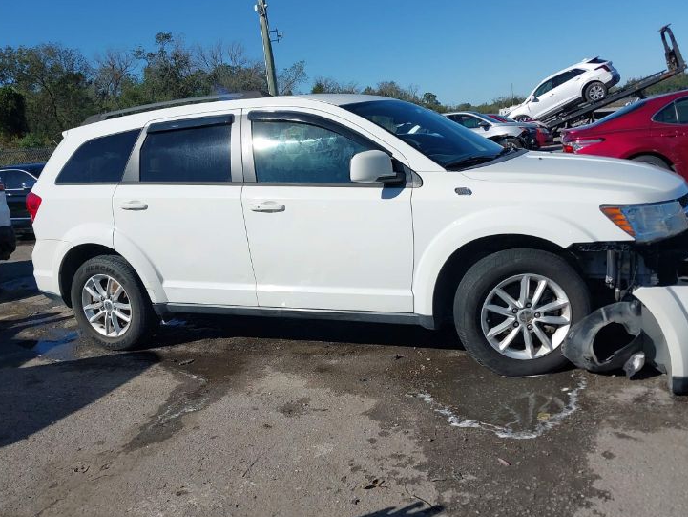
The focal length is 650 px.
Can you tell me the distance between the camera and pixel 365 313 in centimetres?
448

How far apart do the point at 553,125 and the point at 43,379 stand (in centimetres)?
2132

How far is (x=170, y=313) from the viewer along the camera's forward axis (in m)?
5.22

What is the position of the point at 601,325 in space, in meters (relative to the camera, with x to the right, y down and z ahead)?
(1.52, 0.39, 3.82)

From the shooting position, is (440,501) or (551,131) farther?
(551,131)

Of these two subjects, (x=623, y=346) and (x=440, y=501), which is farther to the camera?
(x=623, y=346)

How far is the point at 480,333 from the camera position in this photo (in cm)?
412

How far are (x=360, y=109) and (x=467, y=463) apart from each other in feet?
8.40

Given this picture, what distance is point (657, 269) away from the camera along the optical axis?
3.80 m

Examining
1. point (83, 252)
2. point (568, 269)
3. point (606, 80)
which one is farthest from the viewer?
point (606, 80)

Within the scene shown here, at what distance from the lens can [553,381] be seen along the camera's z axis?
4.05 metres

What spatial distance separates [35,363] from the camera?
18.1 ft

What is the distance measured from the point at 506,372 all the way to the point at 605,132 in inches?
261

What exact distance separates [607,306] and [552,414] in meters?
0.75

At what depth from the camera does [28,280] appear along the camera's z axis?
926cm

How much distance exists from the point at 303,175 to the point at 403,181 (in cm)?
75

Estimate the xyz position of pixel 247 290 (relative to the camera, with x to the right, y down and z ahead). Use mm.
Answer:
(-714, 240, 4802)

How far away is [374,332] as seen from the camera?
17.7 ft

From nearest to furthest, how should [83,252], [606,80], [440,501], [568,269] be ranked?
[440,501], [568,269], [83,252], [606,80]

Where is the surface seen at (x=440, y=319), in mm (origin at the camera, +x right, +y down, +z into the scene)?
(644, 408, 4334)

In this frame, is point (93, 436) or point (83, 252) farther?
point (83, 252)

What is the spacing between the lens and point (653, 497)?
2816mm

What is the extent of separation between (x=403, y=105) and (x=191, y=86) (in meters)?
24.6
